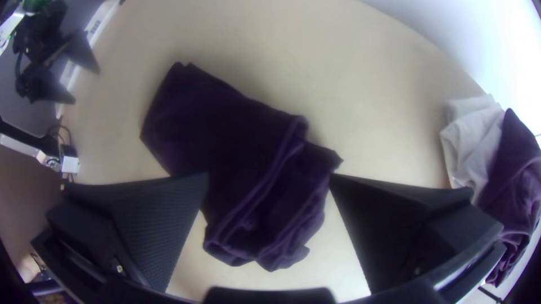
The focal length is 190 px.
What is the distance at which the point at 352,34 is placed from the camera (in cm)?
26.7

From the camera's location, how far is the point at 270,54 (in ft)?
0.929

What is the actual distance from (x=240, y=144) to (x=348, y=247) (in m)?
0.208

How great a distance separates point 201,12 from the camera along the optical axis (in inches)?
12.99

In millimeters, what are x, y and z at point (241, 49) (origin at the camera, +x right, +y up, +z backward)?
(-48, 129, -294)

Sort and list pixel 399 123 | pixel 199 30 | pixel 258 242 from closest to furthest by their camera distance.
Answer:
pixel 258 242
pixel 399 123
pixel 199 30

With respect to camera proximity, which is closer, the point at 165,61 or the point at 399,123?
the point at 399,123

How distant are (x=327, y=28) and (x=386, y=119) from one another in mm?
170

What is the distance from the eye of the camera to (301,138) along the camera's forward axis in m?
0.155

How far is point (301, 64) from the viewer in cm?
27.2

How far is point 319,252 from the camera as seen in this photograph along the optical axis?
0.727 feet

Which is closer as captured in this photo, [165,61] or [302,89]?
[302,89]

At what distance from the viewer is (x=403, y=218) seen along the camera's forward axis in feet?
0.150

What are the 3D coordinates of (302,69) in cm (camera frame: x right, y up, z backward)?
(4.6, 8.7, -27.0)

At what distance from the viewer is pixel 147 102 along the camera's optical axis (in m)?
0.312

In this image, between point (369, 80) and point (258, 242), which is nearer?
point (258, 242)

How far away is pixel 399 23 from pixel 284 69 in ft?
0.790

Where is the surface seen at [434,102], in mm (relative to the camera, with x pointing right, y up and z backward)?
(260, 42, -225)

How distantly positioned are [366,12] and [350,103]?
18.6 centimetres

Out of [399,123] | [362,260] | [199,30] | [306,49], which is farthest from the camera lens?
[199,30]

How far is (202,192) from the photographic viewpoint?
0.095 meters

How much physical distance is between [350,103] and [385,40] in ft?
0.456

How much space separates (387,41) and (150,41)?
18.87 inches
